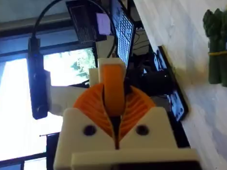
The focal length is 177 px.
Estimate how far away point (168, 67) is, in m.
0.45
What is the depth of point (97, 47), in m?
2.67
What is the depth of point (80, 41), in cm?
202.3
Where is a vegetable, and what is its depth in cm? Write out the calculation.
Position in the image: (219, 47)
Edges: (219, 9), (226, 86)
Span in pixels = sqrt((226 - 219)^2 + (86 - 9)^2) = 77 px
Physical span: about 10.0 cm
Depth = focal length * physical span / span in pixels = 177 * 10.0 / 77 = 23.0 cm
